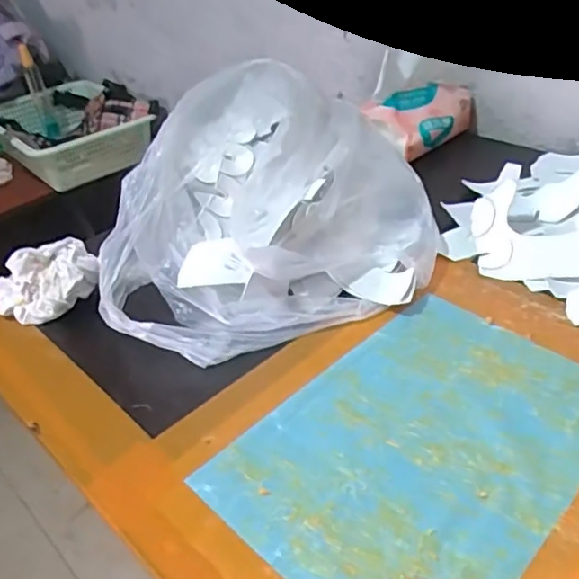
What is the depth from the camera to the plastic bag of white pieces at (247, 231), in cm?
53.1
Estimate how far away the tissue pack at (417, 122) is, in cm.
71.1
